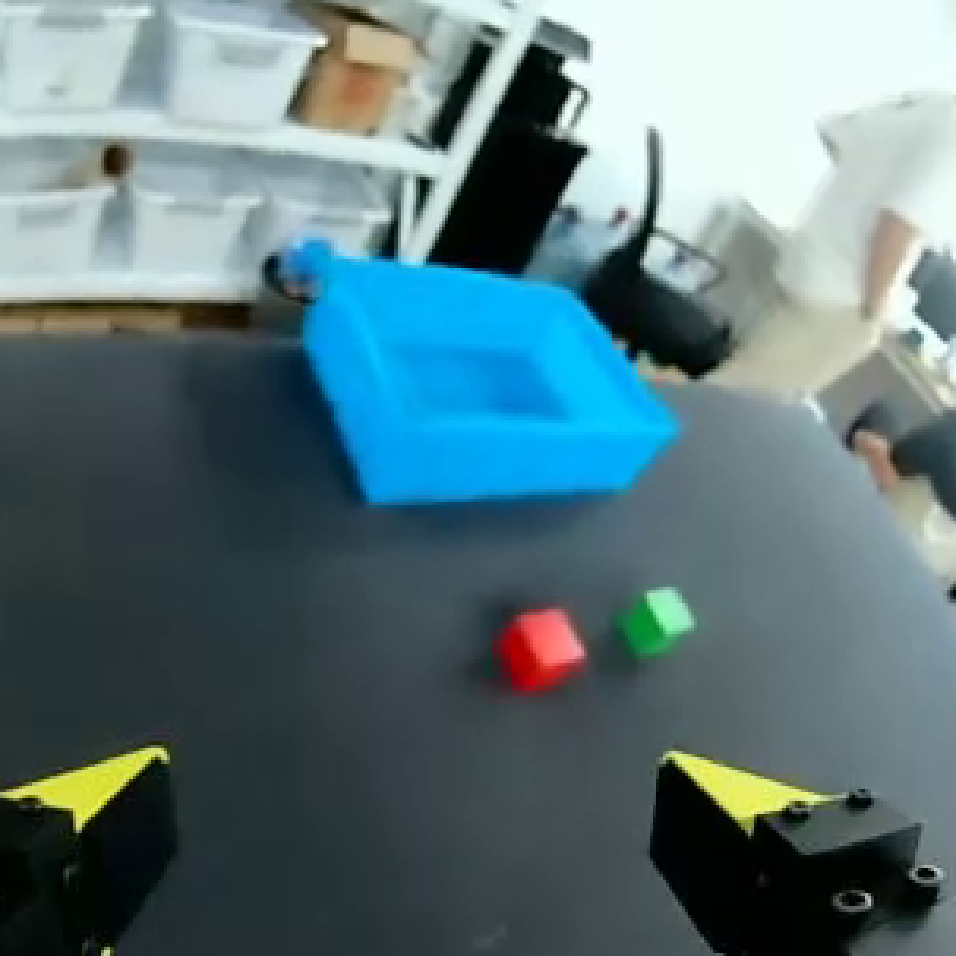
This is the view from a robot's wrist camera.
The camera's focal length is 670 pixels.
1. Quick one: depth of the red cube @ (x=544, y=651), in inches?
13.2 inches
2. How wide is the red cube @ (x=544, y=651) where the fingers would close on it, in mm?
42 millimeters
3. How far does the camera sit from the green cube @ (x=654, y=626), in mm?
385 millimeters
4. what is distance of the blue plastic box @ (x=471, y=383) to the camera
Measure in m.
0.511 meters
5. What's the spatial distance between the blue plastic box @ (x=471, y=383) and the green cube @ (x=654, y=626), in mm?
236 millimeters
